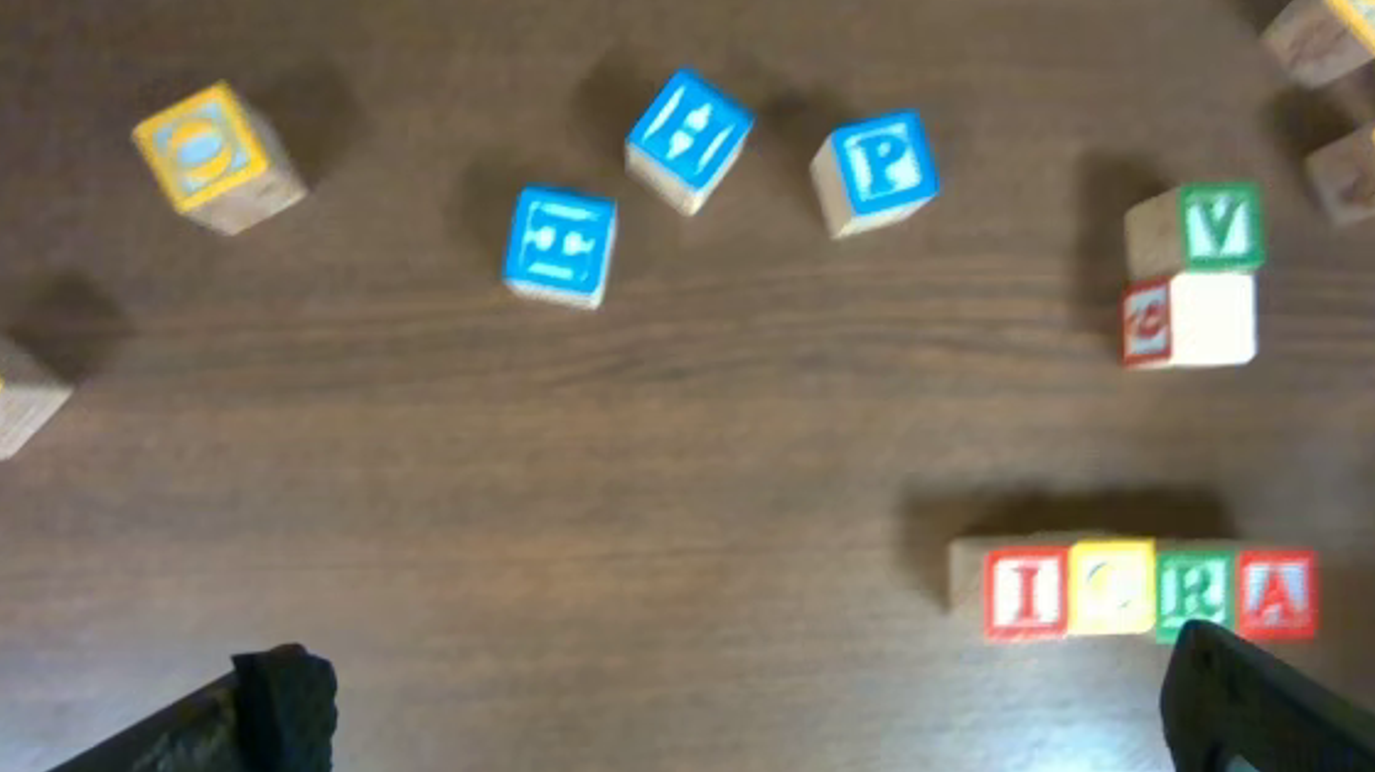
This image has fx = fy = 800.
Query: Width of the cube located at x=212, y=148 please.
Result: My estimate is 37 mm.
